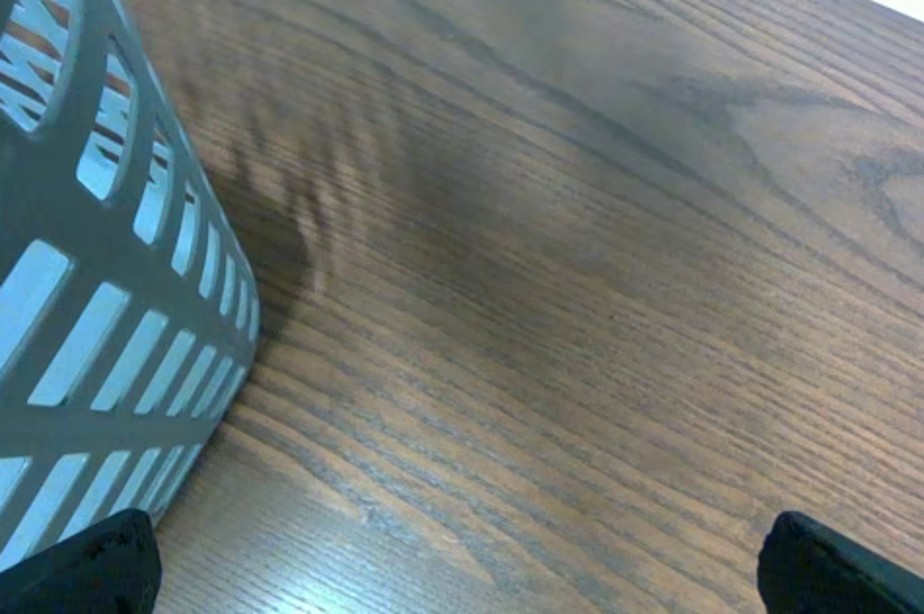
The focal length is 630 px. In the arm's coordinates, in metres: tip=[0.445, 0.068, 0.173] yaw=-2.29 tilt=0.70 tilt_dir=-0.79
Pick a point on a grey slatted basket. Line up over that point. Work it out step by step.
Grey slatted basket: pixel (45, 296)
Spot straight below the gripper: (430, 505)
Offset right in the image ≈ -0.065 m
Offset up in the image ≈ 0.038 m
Image right, in the arm's axes = (cos(yaw), sin(yaw)) = (cos(-2.29), sin(-2.29)) = (-0.659, -0.752)
Image up, in the arm's axes = (-sin(yaw), cos(yaw)) = (0.752, -0.659)
Move = offset right × image right + offset up × image up = -0.065 × (-0.659, -0.752) + 0.038 × (0.752, -0.659) = (0.071, 0.024) m
Goal = tip + move = (0.445, 0.068) + (0.071, 0.024) = (0.516, 0.092) m
Distance to move = √(0.071² + 0.024²) = 0.075 m
Lined up to begin with (within 0.02 m)? 0.075 ≥ 0.02, so no
